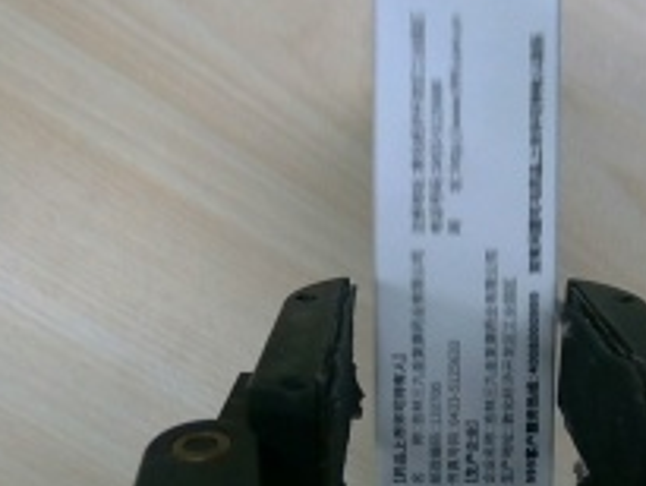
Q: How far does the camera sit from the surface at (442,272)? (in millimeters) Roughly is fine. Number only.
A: 87
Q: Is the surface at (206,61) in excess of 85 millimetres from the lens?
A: Yes
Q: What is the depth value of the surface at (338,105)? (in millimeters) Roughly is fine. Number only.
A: 202
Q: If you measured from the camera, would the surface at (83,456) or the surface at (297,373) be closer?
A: surface at (297,373)
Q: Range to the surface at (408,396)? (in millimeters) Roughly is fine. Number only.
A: 88
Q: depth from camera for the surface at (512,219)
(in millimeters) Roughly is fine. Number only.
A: 86
